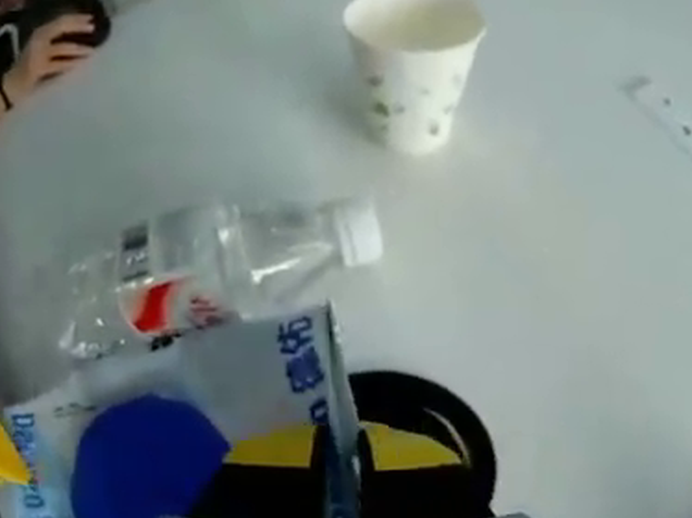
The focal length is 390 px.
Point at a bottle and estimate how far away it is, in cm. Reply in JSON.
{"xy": [195, 267], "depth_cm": 14.7}
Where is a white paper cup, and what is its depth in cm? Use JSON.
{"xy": [413, 39], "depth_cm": 19.9}
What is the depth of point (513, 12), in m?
0.30
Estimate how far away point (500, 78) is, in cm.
25.5
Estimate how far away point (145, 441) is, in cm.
14.0
